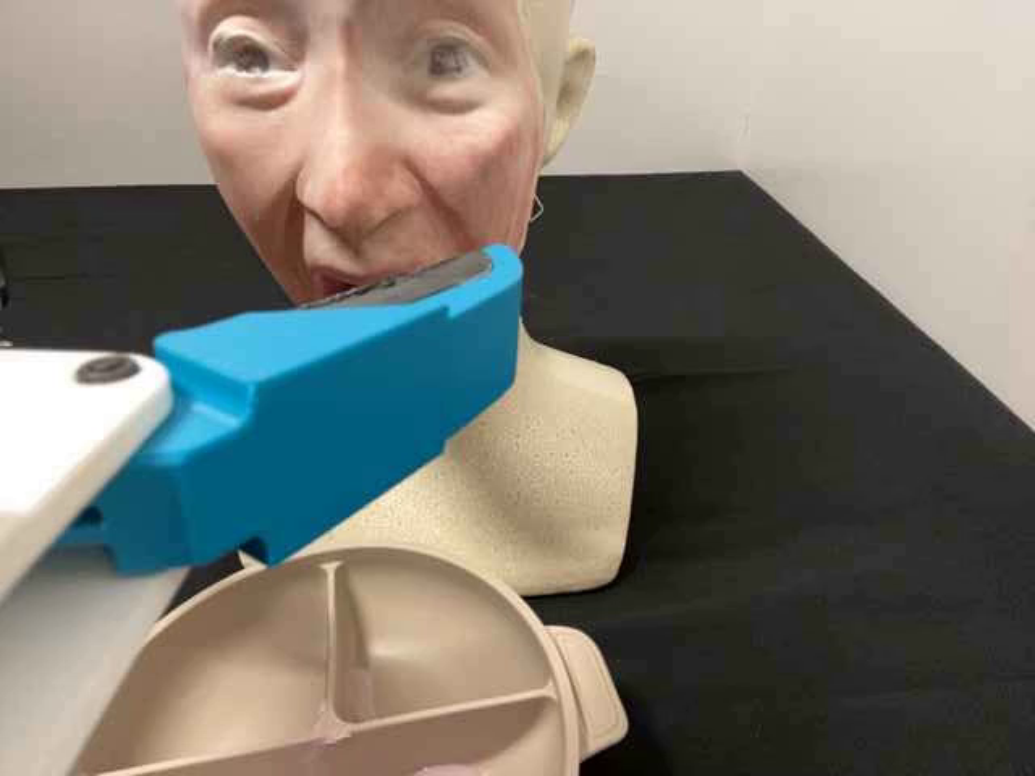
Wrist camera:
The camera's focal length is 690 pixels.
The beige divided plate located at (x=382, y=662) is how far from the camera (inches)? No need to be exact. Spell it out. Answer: Twelve inches.
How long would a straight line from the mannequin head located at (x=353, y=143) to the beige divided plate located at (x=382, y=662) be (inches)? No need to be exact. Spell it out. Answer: Nine inches.
